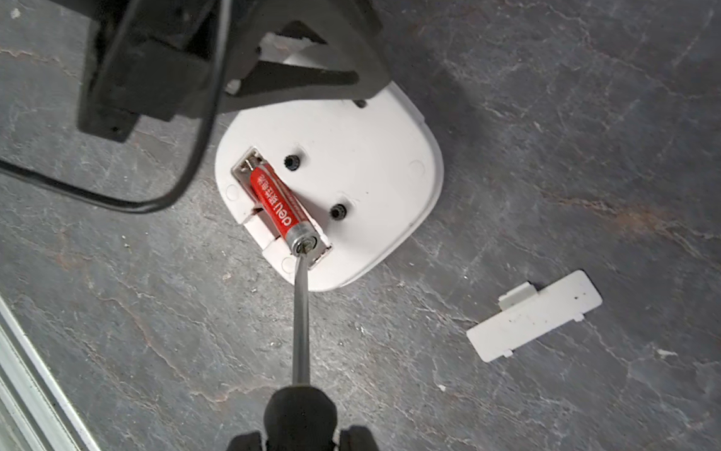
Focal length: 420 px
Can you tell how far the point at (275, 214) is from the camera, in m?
The depth is 0.192 m.
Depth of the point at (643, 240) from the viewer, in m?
Roughly 0.201 m.
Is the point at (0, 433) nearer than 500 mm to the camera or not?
Yes.
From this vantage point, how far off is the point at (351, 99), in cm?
I'd estimate 17.7 cm.
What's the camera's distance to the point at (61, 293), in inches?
10.6 in.
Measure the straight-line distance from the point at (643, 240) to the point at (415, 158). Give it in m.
That's roughly 0.105 m.
